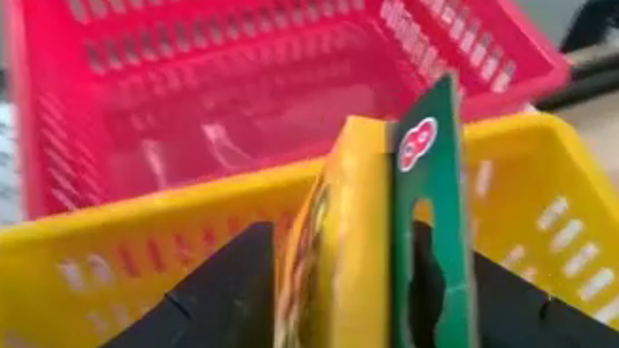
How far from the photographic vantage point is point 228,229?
0.510 ft

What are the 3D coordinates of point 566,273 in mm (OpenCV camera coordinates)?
(71, 27, 173)

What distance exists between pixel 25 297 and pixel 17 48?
102 millimetres

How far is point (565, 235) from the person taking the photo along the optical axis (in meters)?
0.173

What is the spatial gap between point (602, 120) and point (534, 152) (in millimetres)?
286

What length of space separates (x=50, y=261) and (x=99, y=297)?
17 mm

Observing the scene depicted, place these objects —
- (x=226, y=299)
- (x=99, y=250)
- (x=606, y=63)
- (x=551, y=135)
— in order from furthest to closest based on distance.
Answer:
1. (x=606, y=63)
2. (x=551, y=135)
3. (x=99, y=250)
4. (x=226, y=299)

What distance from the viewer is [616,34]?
0.455 meters

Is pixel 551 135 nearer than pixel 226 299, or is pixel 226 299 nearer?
pixel 226 299

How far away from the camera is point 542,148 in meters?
0.173

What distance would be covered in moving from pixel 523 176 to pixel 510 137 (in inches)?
0.63

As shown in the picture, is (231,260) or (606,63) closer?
(231,260)

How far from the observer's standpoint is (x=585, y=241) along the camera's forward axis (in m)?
0.167

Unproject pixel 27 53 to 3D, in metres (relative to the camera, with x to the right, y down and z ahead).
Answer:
(-0.100, -0.043, 0.210)

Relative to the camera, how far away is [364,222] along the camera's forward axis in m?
0.093

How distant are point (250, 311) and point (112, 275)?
87 millimetres

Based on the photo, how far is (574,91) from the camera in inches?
16.75

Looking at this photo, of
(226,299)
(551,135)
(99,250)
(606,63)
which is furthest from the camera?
(606,63)

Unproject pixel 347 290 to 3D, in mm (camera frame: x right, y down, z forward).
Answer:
(5, 16, 88)

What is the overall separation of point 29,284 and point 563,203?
141 millimetres

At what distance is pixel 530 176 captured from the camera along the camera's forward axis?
6.98 inches

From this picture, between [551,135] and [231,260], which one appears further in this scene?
[551,135]

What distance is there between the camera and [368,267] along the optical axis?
0.089 meters
